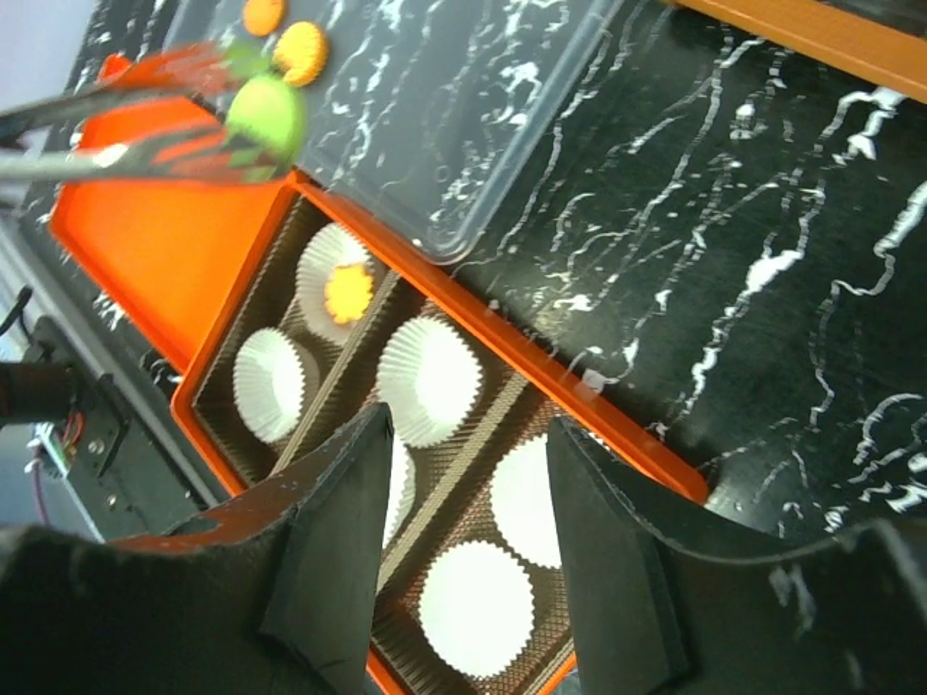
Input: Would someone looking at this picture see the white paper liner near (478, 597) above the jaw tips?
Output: No.
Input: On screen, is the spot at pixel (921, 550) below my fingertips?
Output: Yes.
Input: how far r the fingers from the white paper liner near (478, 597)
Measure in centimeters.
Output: 20.8 centimeters.
